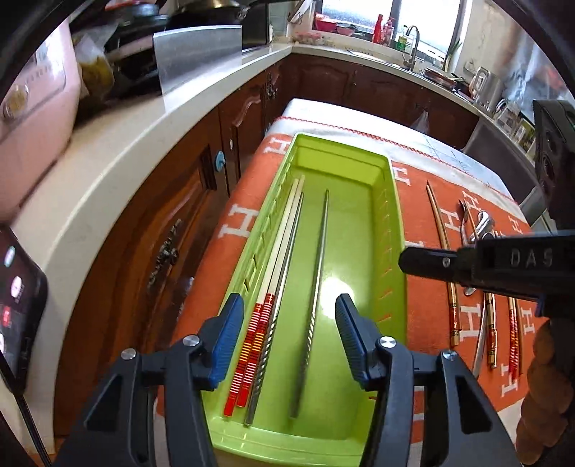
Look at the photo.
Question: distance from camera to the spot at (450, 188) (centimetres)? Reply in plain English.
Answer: About 30 centimeters.

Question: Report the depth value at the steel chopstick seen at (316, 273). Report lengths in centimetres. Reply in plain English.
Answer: About 19 centimeters.

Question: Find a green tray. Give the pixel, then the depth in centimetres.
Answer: (392, 216), 19 centimeters

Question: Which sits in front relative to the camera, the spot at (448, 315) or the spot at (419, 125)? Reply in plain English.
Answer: The spot at (448, 315) sits closer.

